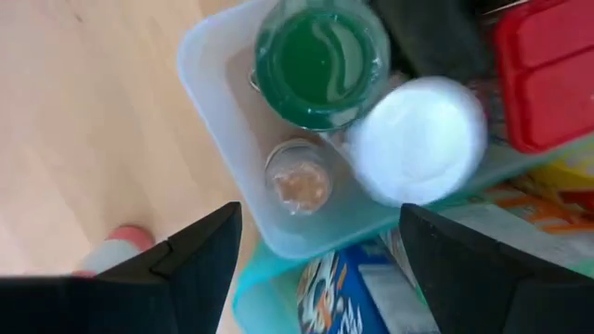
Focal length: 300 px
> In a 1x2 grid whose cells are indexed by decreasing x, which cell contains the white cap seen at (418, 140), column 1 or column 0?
column 0
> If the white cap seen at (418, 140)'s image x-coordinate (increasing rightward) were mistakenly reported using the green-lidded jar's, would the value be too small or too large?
too small
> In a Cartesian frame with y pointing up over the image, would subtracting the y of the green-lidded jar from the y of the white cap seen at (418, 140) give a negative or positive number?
negative
